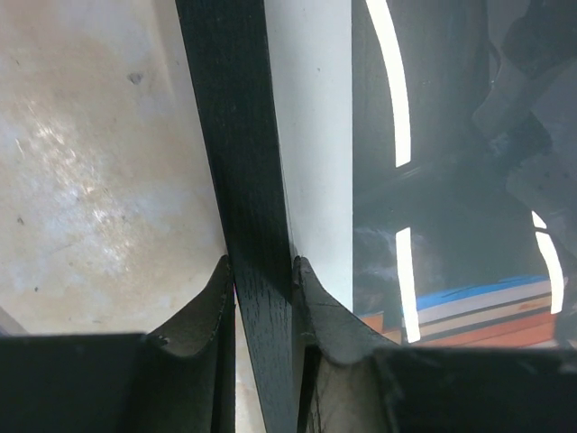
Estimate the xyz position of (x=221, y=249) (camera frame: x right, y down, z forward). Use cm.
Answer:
(-2.6, 1.3, 14.8)

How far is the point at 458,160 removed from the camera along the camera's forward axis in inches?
5.77

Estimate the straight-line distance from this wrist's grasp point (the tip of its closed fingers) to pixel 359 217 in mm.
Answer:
40

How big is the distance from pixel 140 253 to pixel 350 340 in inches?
3.78

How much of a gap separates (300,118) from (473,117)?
0.062 metres

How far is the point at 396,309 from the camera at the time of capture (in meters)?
0.179

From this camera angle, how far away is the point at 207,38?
104 mm

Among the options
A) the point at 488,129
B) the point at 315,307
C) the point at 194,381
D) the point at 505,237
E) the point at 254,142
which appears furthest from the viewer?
the point at 505,237

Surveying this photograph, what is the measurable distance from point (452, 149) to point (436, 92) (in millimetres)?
23

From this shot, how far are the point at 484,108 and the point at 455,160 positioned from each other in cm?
2.0

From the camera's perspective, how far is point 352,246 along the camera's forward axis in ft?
0.517

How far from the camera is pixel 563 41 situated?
131 millimetres

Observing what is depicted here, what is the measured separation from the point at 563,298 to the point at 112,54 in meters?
0.220

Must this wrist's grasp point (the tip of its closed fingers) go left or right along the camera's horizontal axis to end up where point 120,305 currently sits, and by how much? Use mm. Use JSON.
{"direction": "left", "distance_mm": 60}

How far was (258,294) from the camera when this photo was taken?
146 millimetres

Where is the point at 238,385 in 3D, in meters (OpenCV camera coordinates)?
(-0.025, 0.083, 0.189)

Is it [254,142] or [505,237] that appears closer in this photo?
[254,142]

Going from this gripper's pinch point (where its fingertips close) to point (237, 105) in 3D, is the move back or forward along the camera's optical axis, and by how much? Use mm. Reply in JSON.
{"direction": "back", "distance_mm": 36}

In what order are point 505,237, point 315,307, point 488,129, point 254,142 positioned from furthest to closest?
point 505,237 → point 488,129 → point 254,142 → point 315,307

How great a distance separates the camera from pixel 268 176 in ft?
0.408

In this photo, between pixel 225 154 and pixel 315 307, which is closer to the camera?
pixel 315 307

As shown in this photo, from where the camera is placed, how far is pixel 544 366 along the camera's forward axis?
0.034 metres

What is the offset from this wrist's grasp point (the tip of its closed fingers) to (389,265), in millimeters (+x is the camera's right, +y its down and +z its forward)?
(50, 1, 17)

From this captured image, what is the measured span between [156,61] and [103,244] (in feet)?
0.221

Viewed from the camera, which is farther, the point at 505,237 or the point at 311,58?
the point at 505,237

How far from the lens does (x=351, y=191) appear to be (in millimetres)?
145

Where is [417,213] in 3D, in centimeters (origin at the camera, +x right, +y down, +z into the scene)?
(5.0, -0.1, 15.5)
